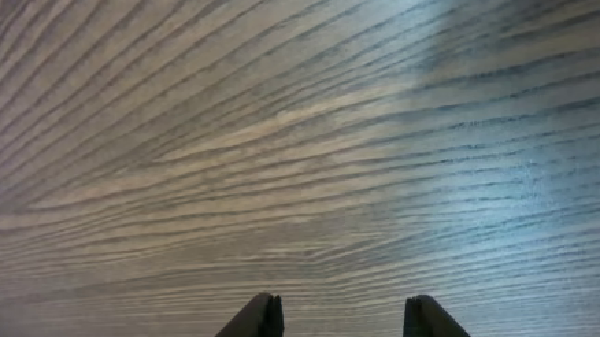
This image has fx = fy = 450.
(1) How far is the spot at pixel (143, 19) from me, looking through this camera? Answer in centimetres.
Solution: 19.4 cm or so.
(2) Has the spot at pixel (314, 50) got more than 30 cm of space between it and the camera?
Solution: No
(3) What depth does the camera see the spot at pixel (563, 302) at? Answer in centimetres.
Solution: The spot at pixel (563, 302) sits about 18.4 cm away.
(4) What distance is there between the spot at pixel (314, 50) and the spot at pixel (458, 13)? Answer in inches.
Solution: About 2.1 in.
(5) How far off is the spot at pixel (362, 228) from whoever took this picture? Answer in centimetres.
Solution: It's roughly 20.8 cm from the lens.
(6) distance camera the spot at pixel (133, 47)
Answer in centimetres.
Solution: 20.4 cm from the camera.
